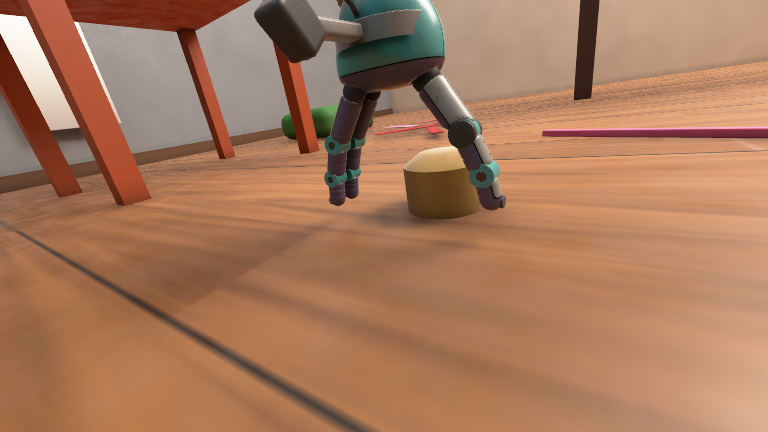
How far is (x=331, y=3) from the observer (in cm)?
248.3

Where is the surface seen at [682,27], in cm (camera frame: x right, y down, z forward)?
(202.0, -127.5, 200.7)

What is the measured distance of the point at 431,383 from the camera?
10.4 centimetres

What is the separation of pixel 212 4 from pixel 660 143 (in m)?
1.043

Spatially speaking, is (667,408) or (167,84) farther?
(167,84)

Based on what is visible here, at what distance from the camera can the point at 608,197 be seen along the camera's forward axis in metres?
0.234

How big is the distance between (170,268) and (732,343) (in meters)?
0.315

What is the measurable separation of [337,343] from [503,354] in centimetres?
6.8

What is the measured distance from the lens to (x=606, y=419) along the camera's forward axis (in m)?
0.085

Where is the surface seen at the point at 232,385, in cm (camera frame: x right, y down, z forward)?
(-6.0, 6.7, 11.7)

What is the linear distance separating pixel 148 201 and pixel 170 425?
0.540m

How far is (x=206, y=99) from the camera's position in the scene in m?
1.017

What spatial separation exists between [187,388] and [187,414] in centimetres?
1.4

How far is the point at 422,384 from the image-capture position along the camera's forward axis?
105 mm

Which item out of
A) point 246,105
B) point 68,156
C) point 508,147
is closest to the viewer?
point 508,147

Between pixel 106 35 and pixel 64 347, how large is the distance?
6.039ft

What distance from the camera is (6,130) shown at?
1.130 metres

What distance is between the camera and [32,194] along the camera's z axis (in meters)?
0.927

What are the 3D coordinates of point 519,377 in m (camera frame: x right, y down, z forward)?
(0.046, 0.055, 0.102)

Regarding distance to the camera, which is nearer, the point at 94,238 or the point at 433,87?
the point at 433,87

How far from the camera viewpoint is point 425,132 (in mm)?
909

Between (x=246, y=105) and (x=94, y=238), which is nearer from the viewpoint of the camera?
(x=94, y=238)

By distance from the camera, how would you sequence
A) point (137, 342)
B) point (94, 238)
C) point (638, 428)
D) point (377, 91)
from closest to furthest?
point (638, 428) < point (137, 342) < point (377, 91) < point (94, 238)
